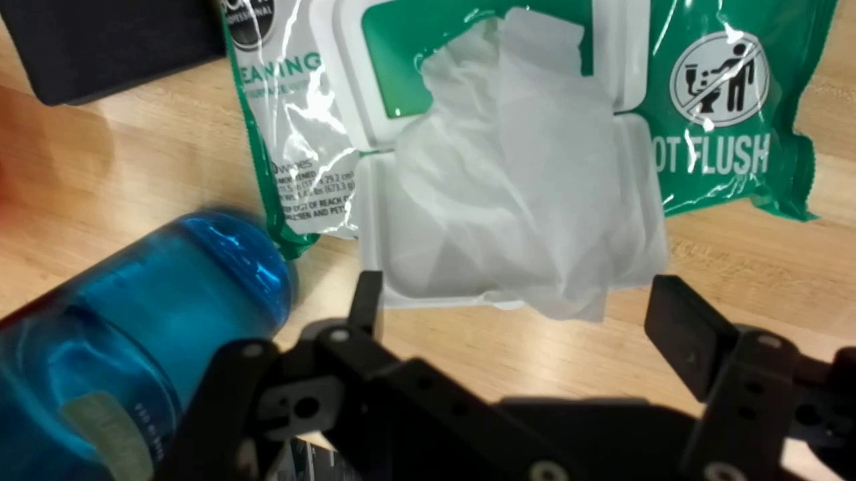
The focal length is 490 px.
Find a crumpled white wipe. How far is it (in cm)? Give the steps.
Pixel: (534, 153)
Opposite edges: (462, 34), (578, 318)
Apparent size = sqrt((578 - 462)^2 + (318 - 34)^2) = 307 px
True size: about 10.1 cm
Distance = focal length * true size / apparent size = 490 * 10.1 / 307 = 16.1 cm
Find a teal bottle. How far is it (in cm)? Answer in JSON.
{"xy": [173, 288], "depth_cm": 22.4}
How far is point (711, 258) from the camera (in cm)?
23.4
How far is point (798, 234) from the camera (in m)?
0.222
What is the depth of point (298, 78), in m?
0.182
